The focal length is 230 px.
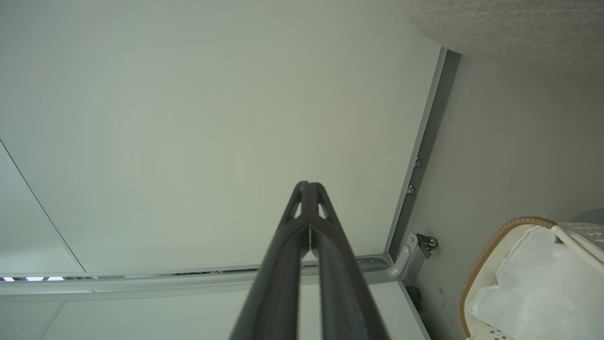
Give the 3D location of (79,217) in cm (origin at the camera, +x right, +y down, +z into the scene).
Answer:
(-67.2, 14.4, 67.9)

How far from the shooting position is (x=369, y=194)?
0.792 meters

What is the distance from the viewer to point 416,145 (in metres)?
0.712

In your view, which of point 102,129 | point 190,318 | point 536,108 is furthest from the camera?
point 190,318

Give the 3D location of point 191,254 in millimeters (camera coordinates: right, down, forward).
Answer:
(-385, 296, 810)

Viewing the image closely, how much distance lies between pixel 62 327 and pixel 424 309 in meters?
1.136

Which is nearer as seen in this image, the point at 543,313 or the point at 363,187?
the point at 543,313

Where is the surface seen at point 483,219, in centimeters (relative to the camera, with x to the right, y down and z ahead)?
(45.1, 12.2, 56.1)

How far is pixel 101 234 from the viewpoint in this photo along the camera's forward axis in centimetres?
71.9

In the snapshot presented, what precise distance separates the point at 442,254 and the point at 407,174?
0.878 feet

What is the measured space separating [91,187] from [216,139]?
385 mm

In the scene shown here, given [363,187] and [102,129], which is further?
[363,187]

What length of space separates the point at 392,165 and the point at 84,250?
1050 mm

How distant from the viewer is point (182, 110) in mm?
585

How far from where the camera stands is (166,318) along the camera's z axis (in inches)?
26.36

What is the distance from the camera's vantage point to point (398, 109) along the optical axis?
0.649 meters

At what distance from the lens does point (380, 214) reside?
84.2 cm

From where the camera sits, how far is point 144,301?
0.707 meters

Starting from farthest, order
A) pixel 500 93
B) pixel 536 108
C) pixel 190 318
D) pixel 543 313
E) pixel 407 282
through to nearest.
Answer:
1. pixel 407 282
2. pixel 190 318
3. pixel 500 93
4. pixel 536 108
5. pixel 543 313

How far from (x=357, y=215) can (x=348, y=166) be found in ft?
0.688

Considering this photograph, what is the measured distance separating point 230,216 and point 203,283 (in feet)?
0.823

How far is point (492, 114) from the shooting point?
1.726ft

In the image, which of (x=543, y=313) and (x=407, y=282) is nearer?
(x=543, y=313)
